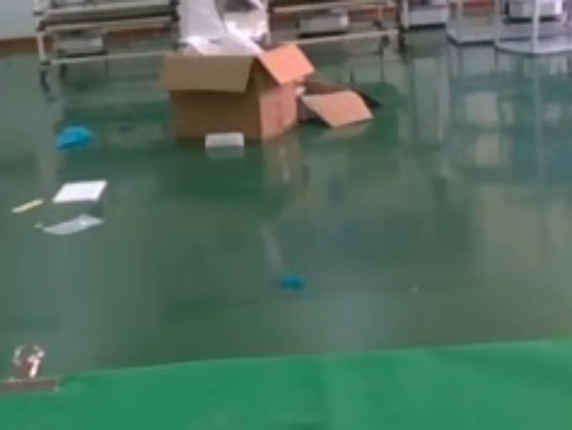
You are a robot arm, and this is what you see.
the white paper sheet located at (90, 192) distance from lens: 4.000 meters
